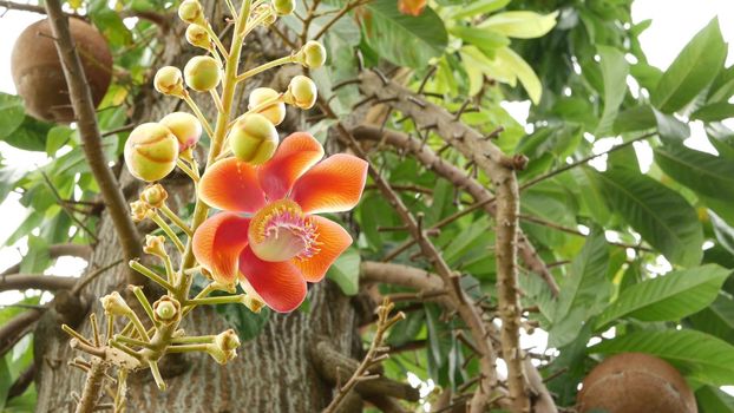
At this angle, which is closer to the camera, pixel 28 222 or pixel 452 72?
pixel 28 222

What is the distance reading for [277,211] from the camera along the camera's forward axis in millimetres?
648

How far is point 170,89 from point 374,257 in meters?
1.36

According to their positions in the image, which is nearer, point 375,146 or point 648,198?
point 648,198

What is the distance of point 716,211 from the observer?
1.66m

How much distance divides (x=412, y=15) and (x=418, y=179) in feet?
1.90

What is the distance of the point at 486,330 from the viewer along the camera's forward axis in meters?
1.49

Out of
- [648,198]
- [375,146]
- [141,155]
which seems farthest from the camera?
[375,146]

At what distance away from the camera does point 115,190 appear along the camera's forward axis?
3.44ft

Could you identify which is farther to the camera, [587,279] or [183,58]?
[183,58]

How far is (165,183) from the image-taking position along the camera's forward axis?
1.61m

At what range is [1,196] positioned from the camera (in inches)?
61.6

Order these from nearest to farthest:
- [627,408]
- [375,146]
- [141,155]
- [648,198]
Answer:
1. [141,155]
2. [627,408]
3. [648,198]
4. [375,146]

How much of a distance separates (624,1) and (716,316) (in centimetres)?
142

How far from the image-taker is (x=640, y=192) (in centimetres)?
171

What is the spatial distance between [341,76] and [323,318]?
0.50 meters

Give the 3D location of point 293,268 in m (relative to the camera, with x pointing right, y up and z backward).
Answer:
(-0.05, -0.04, -0.66)

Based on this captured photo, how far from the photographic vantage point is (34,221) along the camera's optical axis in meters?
1.89

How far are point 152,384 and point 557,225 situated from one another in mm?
879

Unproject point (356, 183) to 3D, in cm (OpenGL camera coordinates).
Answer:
(-1, 2, -68)

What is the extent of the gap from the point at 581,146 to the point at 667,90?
0.92m

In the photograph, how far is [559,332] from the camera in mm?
1526

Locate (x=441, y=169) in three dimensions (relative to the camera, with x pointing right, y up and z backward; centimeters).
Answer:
(15, 7, -183)
